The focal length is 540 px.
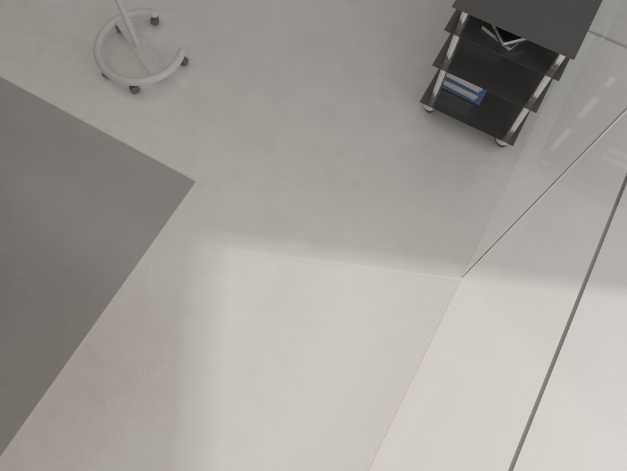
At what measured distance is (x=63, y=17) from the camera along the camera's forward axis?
3397 mm

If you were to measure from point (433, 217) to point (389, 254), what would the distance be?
33 centimetres

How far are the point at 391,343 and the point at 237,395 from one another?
31.4 inches

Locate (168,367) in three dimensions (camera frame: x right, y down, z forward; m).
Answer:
(-0.71, 0.65, 2.66)

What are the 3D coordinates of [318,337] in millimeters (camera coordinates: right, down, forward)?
(26, 511, 2722)

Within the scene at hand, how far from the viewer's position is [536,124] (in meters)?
3.15

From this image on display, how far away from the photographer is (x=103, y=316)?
2.75 m

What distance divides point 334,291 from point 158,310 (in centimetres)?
90

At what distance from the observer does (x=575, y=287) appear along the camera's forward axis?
1053 millimetres

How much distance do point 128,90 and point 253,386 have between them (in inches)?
73.9

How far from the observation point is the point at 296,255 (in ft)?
9.42

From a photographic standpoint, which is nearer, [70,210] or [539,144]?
[539,144]

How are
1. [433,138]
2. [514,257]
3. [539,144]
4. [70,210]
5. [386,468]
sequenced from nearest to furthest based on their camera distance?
[514,257]
[386,468]
[539,144]
[70,210]
[433,138]

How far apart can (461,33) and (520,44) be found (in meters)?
0.27

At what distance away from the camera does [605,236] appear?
1.04 m

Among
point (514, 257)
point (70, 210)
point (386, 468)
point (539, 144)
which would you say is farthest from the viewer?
point (70, 210)

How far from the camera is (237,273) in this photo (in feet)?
9.29

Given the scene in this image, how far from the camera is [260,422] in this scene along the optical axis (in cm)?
258

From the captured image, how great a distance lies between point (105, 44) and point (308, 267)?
74.5 inches

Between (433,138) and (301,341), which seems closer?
(301,341)

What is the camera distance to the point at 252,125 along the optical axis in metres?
3.15

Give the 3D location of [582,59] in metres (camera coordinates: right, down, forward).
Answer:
(1.31, -0.86, 2.65)

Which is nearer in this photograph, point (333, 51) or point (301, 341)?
point (301, 341)
